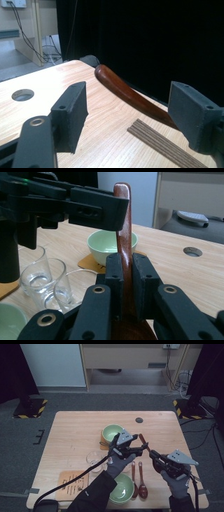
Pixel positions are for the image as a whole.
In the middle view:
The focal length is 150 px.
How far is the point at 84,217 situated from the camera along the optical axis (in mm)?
105

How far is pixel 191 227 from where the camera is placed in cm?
185.3

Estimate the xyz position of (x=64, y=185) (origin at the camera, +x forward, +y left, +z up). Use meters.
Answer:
(0.150, 0.047, 0.070)

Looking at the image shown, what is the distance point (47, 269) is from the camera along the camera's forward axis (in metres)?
0.297

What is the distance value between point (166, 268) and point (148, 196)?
4.479ft

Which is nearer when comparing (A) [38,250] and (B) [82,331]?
(B) [82,331]

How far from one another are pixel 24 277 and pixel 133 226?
0.423 meters

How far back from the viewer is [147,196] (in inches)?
61.49

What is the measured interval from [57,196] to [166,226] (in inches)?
77.78

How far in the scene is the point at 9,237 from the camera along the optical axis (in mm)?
150

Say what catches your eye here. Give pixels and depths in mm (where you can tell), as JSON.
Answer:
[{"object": "drinking glasses", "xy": [47, 280]}, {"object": "long wooden spoon", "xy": [124, 238], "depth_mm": 102}]

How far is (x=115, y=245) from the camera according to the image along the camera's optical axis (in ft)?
1.397

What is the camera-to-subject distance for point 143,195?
1.577 meters

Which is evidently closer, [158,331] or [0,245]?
[158,331]

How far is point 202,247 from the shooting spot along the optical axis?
43.7 cm

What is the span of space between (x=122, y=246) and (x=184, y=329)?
6.2 cm

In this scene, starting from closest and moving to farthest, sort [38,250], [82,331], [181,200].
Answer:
[82,331], [38,250], [181,200]

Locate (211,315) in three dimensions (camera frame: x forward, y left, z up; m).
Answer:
(0.265, -0.175, -0.105)
